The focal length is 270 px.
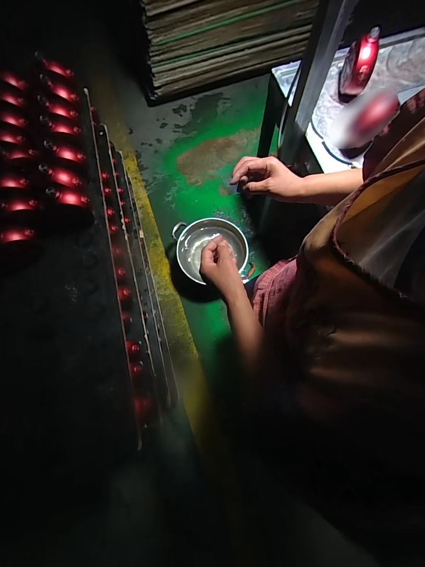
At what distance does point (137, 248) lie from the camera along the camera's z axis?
3.969ft

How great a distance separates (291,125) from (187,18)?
1122mm

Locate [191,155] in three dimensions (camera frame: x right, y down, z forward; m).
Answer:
(-0.130, -0.791, 1.665)

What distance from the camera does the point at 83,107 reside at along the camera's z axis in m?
0.915

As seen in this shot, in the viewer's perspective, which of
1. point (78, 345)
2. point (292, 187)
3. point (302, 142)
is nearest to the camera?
point (292, 187)

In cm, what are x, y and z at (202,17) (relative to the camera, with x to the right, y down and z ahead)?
(-5.1, -138.9, 140.2)

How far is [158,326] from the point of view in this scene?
1.254 m

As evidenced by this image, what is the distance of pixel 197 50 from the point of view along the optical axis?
1.539 meters

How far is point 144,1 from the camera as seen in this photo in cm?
125.3

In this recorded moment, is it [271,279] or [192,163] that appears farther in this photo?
[192,163]

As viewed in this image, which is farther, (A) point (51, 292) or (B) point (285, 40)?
(B) point (285, 40)

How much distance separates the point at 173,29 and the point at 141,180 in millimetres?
765

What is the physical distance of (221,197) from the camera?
156.4cm

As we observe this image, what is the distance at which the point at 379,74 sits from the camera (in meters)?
0.870

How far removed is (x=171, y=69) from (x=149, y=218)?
897 millimetres

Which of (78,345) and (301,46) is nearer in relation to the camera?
(78,345)

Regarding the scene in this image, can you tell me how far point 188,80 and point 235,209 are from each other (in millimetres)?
889

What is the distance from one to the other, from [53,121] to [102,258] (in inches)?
16.11

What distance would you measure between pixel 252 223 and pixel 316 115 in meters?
0.706

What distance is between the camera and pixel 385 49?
2.855 ft

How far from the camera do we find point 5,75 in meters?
0.831

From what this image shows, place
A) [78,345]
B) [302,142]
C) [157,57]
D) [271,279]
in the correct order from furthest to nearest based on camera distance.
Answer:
[157,57], [302,142], [78,345], [271,279]

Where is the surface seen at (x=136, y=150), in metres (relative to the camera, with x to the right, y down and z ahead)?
(-0.468, -0.814, 1.651)
